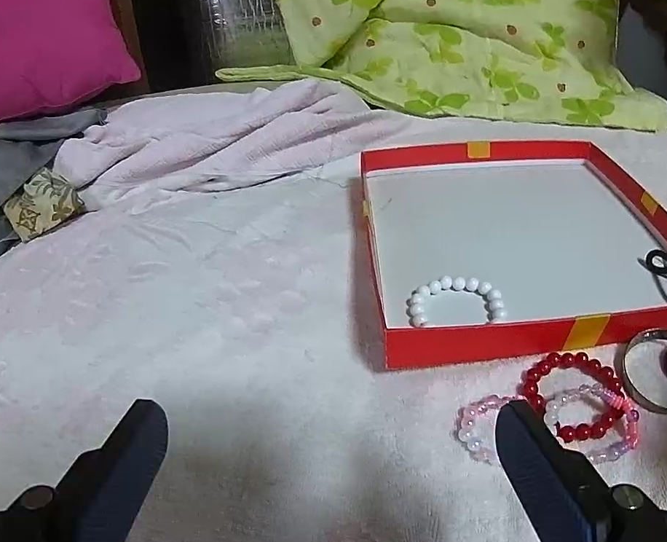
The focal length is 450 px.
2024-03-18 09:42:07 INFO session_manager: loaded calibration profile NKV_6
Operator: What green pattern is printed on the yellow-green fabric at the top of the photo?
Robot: Leaves
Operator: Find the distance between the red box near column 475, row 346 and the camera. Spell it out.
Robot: twenty-five centimetres
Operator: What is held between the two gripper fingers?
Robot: Nothing
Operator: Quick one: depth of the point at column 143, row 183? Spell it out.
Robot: fifty-five centimetres
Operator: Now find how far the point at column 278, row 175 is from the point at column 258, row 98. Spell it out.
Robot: twelve centimetres
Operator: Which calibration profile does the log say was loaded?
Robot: NKV_6
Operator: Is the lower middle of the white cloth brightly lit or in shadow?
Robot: In shadow
